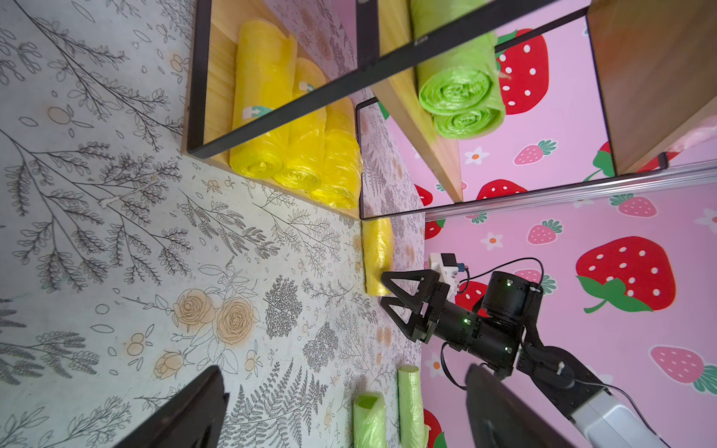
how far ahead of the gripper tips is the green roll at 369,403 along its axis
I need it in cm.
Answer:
15.9 centimeters ahead.
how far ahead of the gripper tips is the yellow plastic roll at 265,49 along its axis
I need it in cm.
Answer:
20.7 centimeters ahead.
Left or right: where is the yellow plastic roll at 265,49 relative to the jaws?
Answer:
My answer: left.
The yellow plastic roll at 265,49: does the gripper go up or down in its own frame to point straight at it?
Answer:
Move up.
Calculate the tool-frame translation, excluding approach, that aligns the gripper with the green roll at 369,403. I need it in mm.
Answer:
It's 30 millimeters to the right and 288 millimeters down.
